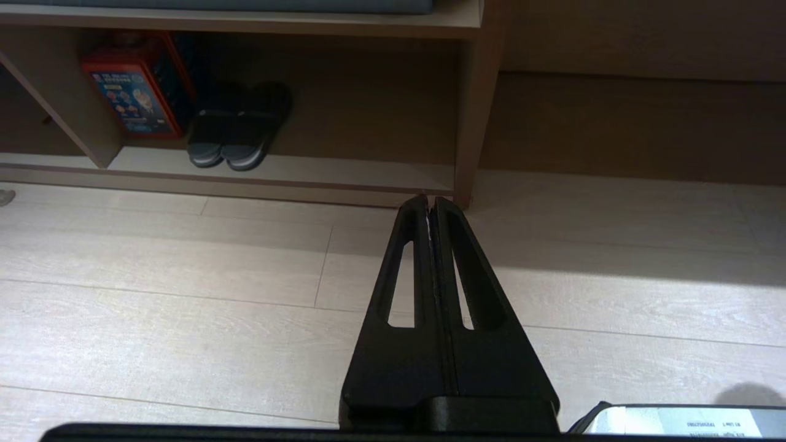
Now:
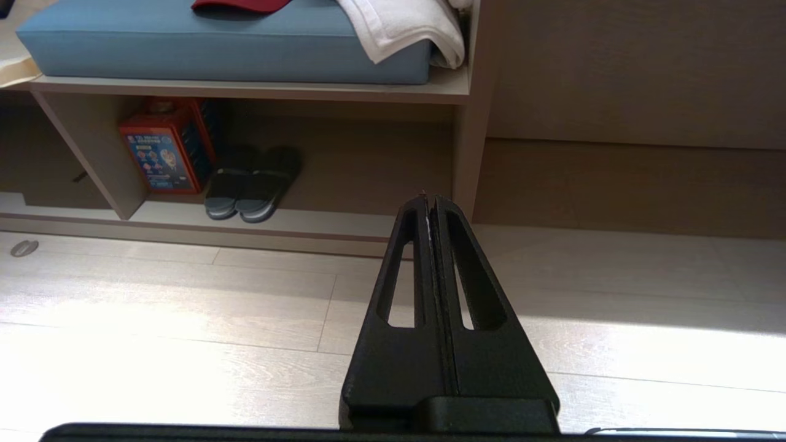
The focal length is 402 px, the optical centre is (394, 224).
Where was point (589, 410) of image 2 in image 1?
[590, 366]
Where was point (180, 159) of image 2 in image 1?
[155, 100]
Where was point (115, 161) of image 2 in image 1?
[83, 104]
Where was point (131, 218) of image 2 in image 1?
[110, 166]
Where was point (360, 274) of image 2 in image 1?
[357, 225]
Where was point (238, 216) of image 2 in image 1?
[225, 163]
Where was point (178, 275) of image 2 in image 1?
[167, 227]
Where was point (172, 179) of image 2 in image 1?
[149, 122]
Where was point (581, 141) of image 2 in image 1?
[599, 75]
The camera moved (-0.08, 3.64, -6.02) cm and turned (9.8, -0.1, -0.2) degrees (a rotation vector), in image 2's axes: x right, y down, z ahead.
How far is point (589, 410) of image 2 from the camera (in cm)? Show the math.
In image 1: (590, 366)
Lens distortion: small
Corrected for the turn = (590, 366) rotated by (-9.8, 0.1, 0.2) degrees = (606, 450)
Disparity in y = 450 − 410 = 40 px
Pixels from centre = 450 − 224 = 226 px
Depth = (focal length × move down − pixels from centre × move ahead) / disparity = (402 × 3.64 − 226 × (-6.02)) / 40 = (1463.28 − (-1360.52)) / 40 = 2823.8 / 40 = 70.6 cm
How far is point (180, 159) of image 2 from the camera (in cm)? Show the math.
In image 1: (155, 100)
Lens distortion: small
Corrected for the turn = (155, 100) rotated by (-9.8, 0.1, 0.2) degrees = (165, 171)
Disparity in x = 165 − 180 = -15 px
Pixels from centre = 165 − 394 = -229 px
Depth = (focal length × move right − pixels from centre × move ahead) / disparity = (402 × (-0.08) − (-229) × (-6.02)) / (-15) = (-32.16 − 1378.58) / (-15) = -1410.74 / (-15) = 94.0 cm
